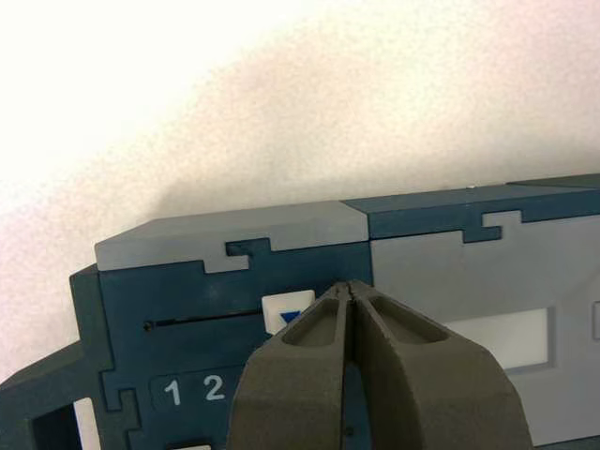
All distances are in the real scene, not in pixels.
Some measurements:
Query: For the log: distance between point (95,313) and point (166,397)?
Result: ~4.1 cm
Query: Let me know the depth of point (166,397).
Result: ~15.4 cm
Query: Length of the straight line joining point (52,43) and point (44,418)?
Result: ~18.1 cm
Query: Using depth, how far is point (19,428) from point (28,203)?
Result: ~12.2 cm
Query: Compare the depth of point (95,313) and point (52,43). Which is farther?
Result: point (52,43)
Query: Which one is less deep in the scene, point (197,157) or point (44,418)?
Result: point (44,418)
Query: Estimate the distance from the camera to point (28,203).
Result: ~22.6 cm
